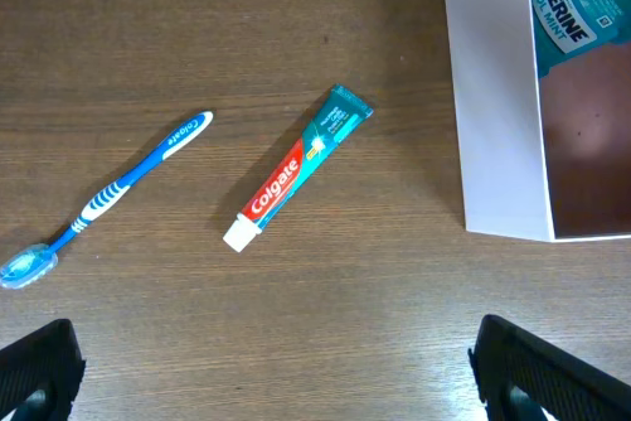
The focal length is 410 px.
Putting the toothpaste tube and the teal mouthwash bottle at 600,5 in a lunchbox without changing their sideways order in the image, on which side does the toothpaste tube end up: right or left? Format: JSON
Answer:
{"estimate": "left"}
Which edge of the image, right or left, is the toothpaste tube closer to than the gripper is? Format: JSON
Answer:
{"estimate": "right"}
Reading the photo row by row from the bottom, which of the teal mouthwash bottle at 600,5 or the toothpaste tube would you reach first? Format: JSON
Answer:
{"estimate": "the toothpaste tube"}
Suppose the gripper grabbed at its current spot and missed the teal mouthwash bottle at 600,5; from the camera's view, was the miss to the right or left of the teal mouthwash bottle at 600,5? Format: JSON
Answer:
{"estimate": "left"}
